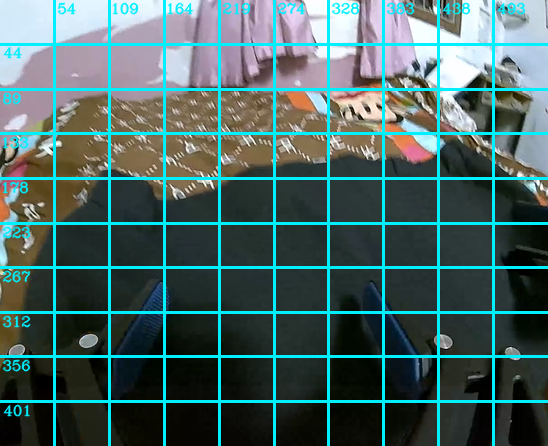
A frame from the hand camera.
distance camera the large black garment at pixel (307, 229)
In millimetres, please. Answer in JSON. {"estimate_mm": 182}
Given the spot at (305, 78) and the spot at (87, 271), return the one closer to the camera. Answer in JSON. {"estimate": "spot at (87, 271)"}
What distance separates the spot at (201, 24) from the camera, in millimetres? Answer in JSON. {"estimate_mm": 767}
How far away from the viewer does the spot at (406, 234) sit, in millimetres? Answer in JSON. {"estimate_mm": 184}
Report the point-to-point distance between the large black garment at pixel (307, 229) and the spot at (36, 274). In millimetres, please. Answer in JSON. {"estimate_mm": 178}
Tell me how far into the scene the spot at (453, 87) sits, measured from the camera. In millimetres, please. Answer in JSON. {"estimate_mm": 1028}
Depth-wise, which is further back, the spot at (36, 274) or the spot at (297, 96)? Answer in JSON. {"estimate": "spot at (297, 96)"}
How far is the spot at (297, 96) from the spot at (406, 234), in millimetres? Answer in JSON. {"estimate_mm": 808}
